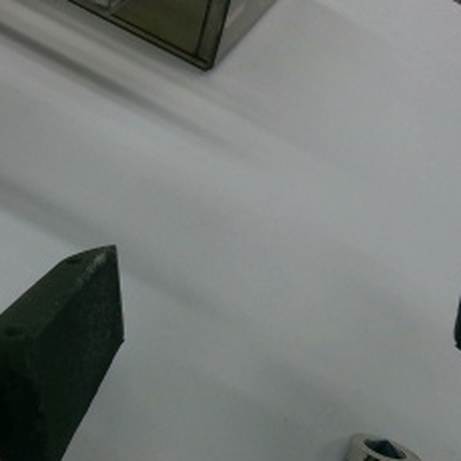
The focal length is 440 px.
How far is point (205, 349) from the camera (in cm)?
12.4
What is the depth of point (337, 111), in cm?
21.6
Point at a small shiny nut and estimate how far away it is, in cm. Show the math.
Position in the image: (381, 459)
Edges: (347, 457), (417, 457)
Apparent span = 417 - 347 = 70 px
Real span ≈ 1.7 cm
Depth = focal length × real span / apparent span = 440 × 1.7 / 70 = 10.7 cm
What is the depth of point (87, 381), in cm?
7.9
